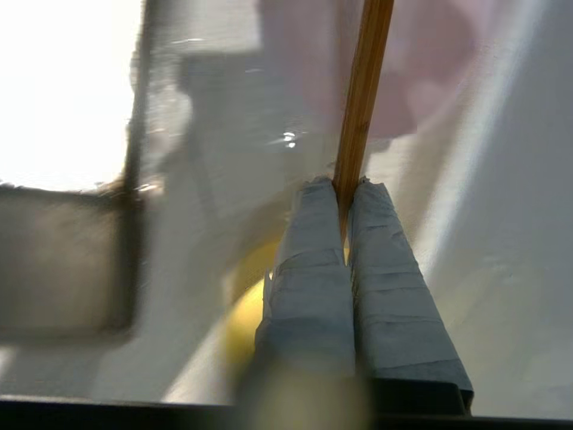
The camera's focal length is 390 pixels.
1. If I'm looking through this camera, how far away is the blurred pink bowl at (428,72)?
231 mm
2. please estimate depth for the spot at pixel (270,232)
270 mm
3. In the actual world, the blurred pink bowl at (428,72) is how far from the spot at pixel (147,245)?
210 mm
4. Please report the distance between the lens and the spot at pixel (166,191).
246 mm
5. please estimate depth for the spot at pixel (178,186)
245 mm
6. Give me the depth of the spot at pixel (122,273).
261 mm
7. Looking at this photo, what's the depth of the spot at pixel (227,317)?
291 mm
